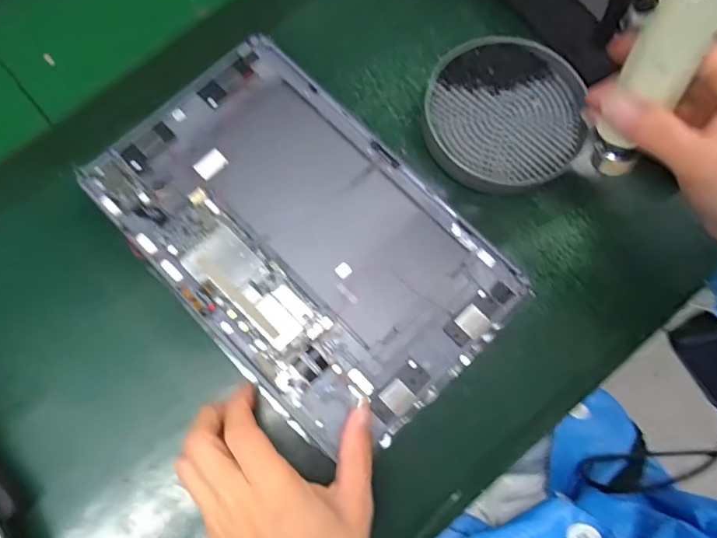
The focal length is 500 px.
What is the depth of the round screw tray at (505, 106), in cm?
36.3
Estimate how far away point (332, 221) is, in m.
0.319
